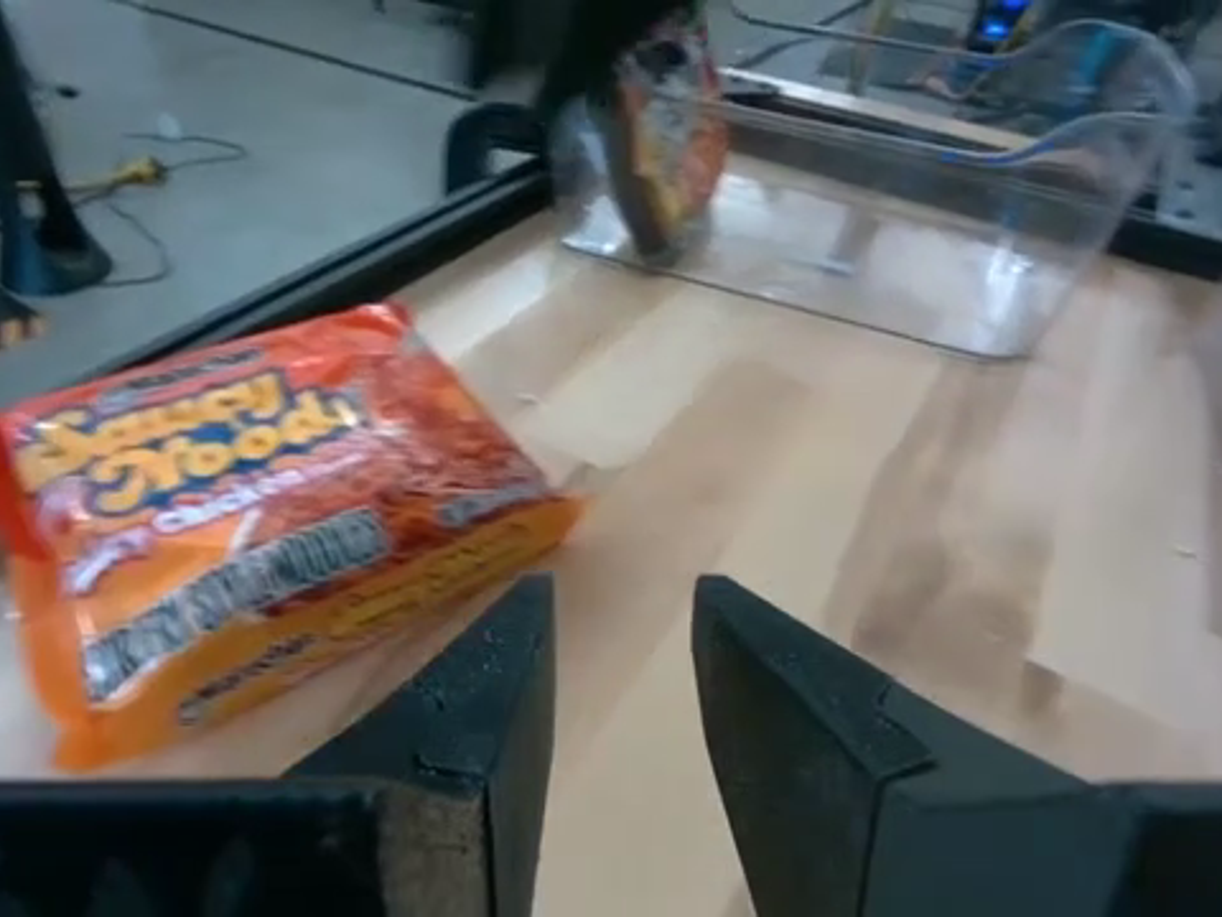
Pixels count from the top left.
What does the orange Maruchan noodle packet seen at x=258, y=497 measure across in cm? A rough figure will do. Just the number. 14
